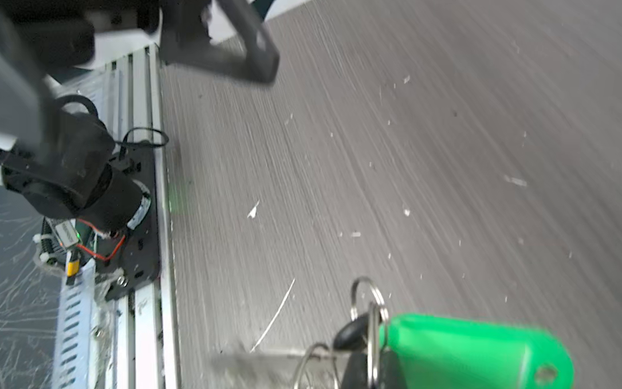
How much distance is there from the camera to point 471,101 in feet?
1.407

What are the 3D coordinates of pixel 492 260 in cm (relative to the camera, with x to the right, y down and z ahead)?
(17.0, 5.8, 34.6)

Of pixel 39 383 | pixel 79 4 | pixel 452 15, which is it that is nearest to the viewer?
pixel 79 4

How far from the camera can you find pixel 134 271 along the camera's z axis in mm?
469

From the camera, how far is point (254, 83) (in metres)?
0.162

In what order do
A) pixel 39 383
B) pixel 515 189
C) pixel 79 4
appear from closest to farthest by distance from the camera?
pixel 79 4, pixel 515 189, pixel 39 383

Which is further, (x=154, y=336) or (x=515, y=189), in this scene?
(x=154, y=336)

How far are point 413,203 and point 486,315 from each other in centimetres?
12.3

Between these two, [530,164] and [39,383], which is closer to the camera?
[530,164]

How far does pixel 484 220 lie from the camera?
364 mm

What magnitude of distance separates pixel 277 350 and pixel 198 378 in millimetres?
79

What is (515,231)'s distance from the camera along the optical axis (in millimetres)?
349

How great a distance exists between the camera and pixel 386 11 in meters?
0.548

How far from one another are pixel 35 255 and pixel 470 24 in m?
0.616

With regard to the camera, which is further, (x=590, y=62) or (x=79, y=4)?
(x=590, y=62)

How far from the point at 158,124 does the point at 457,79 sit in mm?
422

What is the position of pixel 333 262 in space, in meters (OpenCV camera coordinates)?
(0.026, 0.063, 0.402)

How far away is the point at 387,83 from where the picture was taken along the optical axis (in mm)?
484

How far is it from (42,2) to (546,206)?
39.0 cm

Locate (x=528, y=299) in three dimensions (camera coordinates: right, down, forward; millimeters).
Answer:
(191, 87, 321)

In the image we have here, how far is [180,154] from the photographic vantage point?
1.798ft

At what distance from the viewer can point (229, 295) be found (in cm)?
42.8

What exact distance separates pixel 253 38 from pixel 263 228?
1.031 feet
